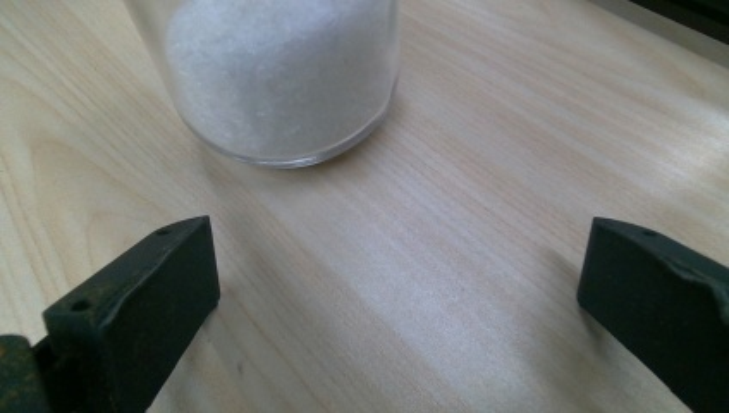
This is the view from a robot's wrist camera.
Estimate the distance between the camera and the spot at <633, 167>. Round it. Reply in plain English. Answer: It's roughly 14 cm from the lens.
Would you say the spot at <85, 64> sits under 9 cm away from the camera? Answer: no
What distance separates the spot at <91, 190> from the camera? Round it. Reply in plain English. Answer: Close to 14 cm.
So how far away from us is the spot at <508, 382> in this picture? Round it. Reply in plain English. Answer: Looks like 10 cm.
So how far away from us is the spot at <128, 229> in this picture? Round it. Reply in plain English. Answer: It's roughly 13 cm from the lens.
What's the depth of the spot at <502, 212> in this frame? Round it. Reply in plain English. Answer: I'd estimate 13 cm.
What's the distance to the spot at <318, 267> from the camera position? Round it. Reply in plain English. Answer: Looks like 12 cm.
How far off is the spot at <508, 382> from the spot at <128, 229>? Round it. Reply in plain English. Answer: Just about 13 cm.
